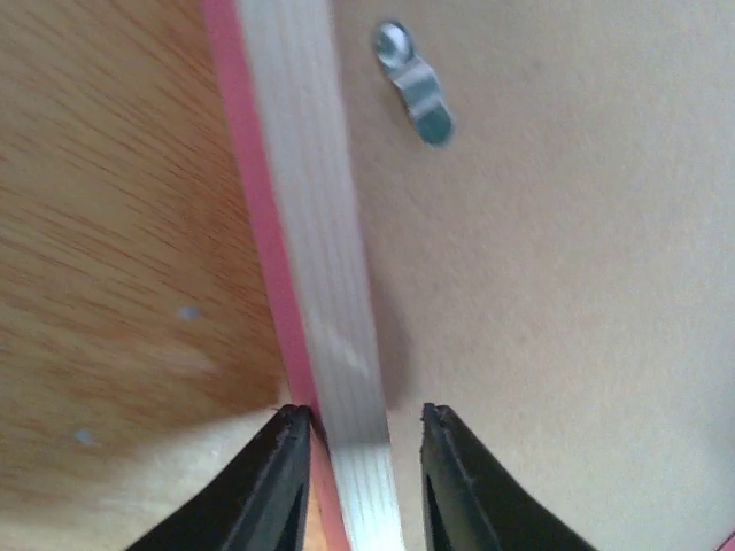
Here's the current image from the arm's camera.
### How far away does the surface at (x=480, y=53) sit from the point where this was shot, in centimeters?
Approximately 10.2 centimeters

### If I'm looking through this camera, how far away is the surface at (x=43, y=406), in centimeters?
Approximately 7.9 centimeters

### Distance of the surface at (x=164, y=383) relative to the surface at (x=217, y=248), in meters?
Approximately 0.029 meters

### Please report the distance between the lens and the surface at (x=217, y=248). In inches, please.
Approximately 3.4 inches

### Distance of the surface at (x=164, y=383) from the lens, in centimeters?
Approximately 8.9 centimeters

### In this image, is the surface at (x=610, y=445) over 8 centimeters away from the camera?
Yes

